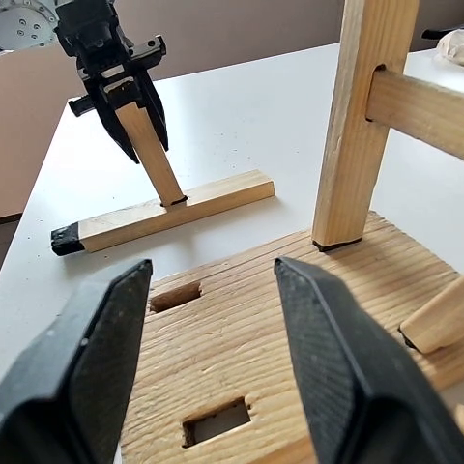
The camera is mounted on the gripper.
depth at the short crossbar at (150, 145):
0.281 meters
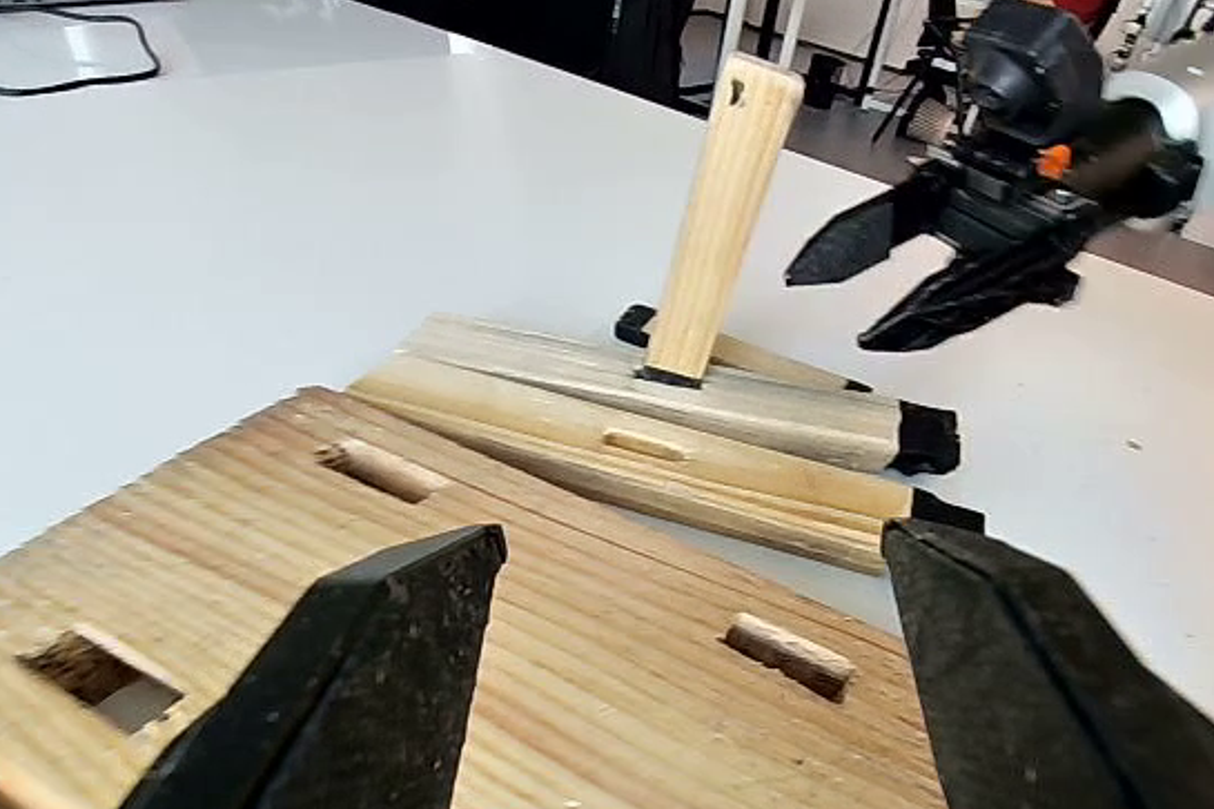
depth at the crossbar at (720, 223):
0.250 meters
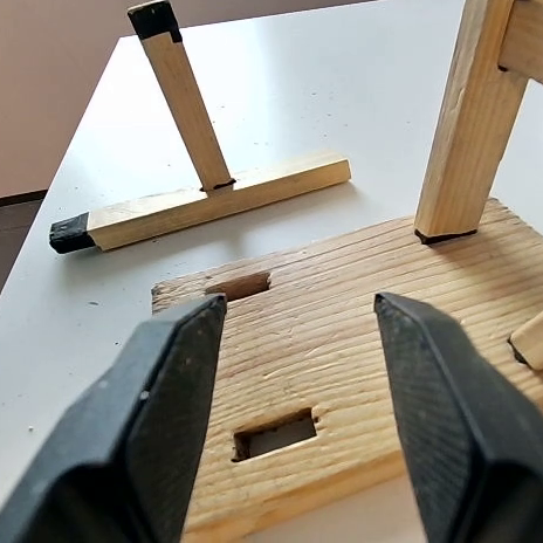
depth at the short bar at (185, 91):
0.235 meters
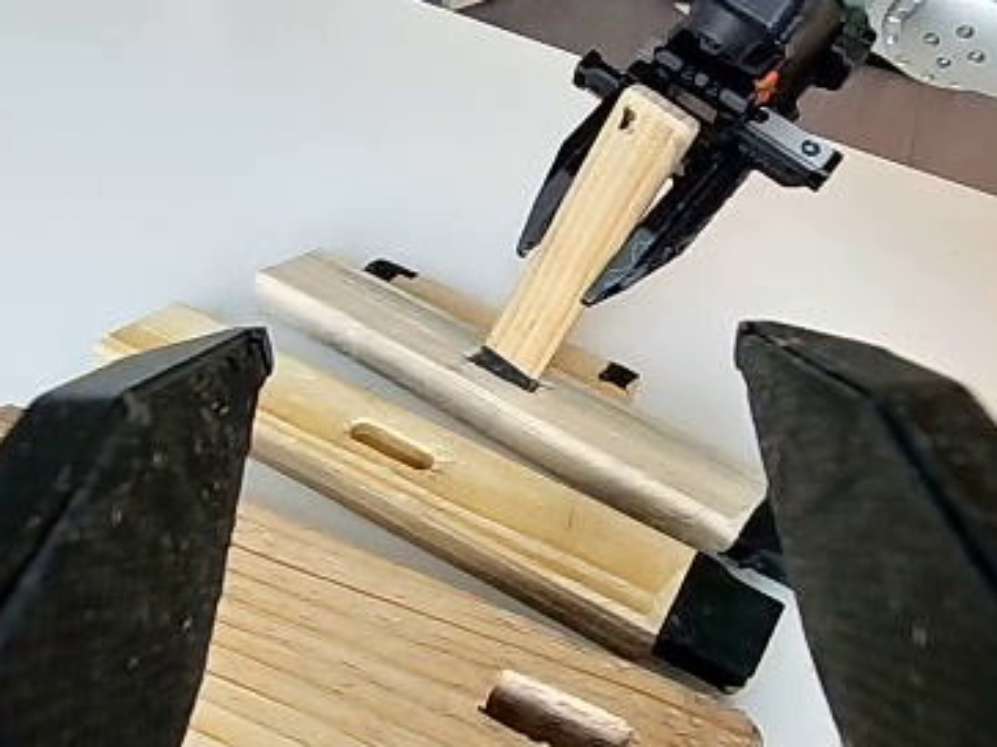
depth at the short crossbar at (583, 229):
0.281 meters
